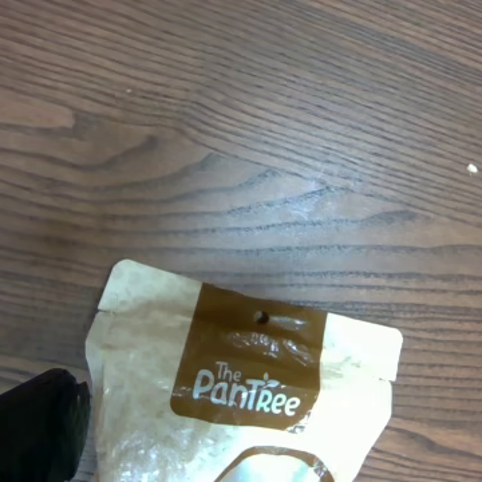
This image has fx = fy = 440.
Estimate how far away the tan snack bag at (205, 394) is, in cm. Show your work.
True size ≈ 14.8 cm
Endpoints: (89, 364), (376, 439)
Size in the image = √((376 − 89)² + (439 − 364)²) = 297 px
Depth = focal length × true size ÷ size in the image = 440 × 14.8 ÷ 297 = 21.9 cm
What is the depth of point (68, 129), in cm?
21.0
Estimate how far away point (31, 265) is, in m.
0.209
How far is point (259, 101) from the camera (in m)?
0.229
